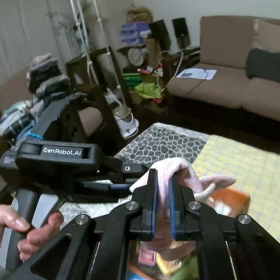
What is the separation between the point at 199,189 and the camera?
12.5 centimetres

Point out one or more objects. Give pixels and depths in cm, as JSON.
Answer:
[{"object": "brown sofa", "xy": [276, 99], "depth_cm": 73.4}, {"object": "pink cloth", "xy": [187, 178], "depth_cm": 12.8}, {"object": "yellow checked cloth", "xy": [268, 173], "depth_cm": 43.3}]

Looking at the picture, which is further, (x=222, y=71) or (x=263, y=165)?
(x=222, y=71)

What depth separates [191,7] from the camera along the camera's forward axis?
1244 mm

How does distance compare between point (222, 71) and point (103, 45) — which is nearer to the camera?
point (222, 71)

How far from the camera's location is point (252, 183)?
1.426 ft

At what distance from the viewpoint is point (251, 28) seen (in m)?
0.886

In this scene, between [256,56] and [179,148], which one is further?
[256,56]

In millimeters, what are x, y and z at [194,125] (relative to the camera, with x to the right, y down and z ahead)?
(448, -118, 1283)

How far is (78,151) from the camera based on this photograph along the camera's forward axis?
12.7cm

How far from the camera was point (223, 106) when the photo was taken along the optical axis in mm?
990

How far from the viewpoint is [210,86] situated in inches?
40.64

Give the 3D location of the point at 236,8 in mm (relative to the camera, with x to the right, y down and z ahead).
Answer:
(869, -1266, 954)

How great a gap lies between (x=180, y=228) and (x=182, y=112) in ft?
4.392

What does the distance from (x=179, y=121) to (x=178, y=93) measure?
0.282 metres

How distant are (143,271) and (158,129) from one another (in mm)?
638

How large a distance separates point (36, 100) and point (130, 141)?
0.889m

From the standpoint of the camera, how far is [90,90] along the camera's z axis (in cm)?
109.3
